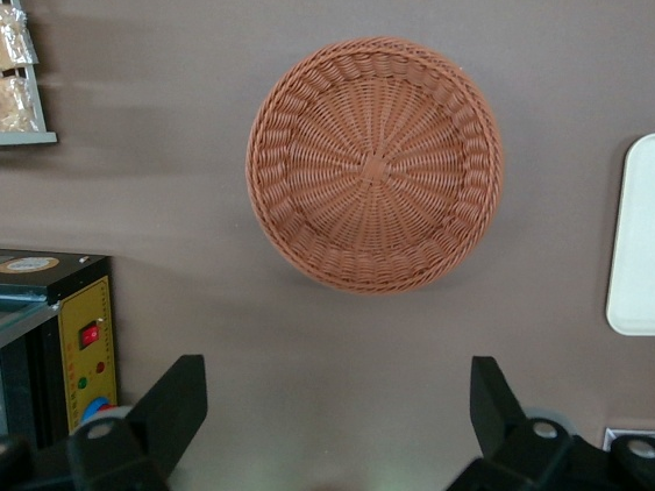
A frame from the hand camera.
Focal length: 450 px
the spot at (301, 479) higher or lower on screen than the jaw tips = lower
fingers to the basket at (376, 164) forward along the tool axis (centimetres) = 40.4
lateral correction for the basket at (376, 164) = right
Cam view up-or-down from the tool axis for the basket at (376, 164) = up
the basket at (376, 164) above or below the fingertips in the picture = above
